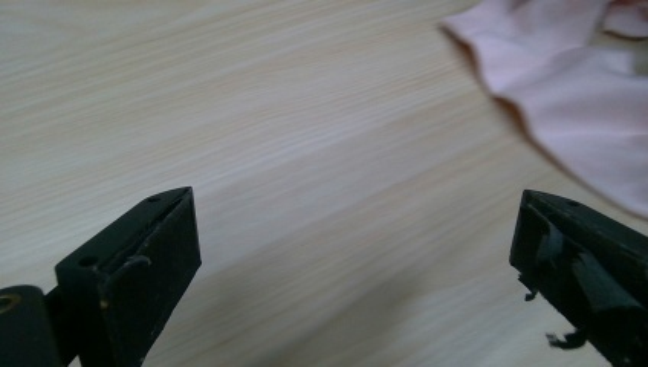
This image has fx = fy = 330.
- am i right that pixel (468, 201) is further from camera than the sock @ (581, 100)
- nope
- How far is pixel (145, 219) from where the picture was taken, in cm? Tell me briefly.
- Pixel (145, 219) is at a depth of 7.1 cm.
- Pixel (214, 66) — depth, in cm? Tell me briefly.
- Pixel (214, 66) has a depth from the camera of 15.3 cm.
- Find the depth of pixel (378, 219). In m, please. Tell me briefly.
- Pixel (378, 219) appears at a camera distance of 0.132 m.
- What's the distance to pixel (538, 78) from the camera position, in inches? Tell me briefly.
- Looking through the camera, pixel (538, 78) is about 7.2 in away.
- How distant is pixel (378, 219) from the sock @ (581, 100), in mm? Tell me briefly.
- A string stretched from the sock @ (581, 100) to pixel (378, 219) would measure 134 mm.
